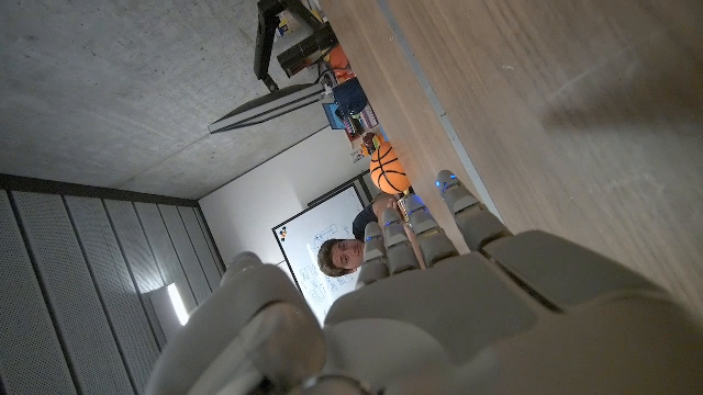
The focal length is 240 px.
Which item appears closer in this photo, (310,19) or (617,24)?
(617,24)

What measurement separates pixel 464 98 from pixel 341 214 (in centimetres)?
181.8

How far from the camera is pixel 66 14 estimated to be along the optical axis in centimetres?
77.7

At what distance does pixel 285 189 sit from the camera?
2.291 meters

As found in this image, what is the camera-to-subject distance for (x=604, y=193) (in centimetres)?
12.7

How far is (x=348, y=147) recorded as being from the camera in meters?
2.271

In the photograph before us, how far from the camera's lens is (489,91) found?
0.174 metres

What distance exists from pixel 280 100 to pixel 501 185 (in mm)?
693

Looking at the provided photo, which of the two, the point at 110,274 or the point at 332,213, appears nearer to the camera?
the point at 110,274

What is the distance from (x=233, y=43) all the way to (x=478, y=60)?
1.314m

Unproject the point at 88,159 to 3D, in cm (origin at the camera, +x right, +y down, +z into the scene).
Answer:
(-142.8, -24.9, 131.5)

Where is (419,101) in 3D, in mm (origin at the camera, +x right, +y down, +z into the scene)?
(79, -118, 288)

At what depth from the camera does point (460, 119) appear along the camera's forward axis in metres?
0.223

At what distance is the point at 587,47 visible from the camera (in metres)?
0.106

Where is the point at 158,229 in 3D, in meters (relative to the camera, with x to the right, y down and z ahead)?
(-1.439, 0.138, 1.806)

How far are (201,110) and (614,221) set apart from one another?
171.6cm

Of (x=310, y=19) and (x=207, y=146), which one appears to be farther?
(x=207, y=146)

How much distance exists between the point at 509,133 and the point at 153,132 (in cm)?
176.4

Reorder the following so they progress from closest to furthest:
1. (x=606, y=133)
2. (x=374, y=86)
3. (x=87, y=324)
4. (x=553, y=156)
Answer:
1. (x=606, y=133)
2. (x=553, y=156)
3. (x=374, y=86)
4. (x=87, y=324)

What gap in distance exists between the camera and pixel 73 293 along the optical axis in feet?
3.893

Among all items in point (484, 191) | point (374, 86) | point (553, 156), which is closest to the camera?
point (553, 156)

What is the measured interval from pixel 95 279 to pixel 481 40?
1.905 metres

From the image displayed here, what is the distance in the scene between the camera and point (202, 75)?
1.209 metres
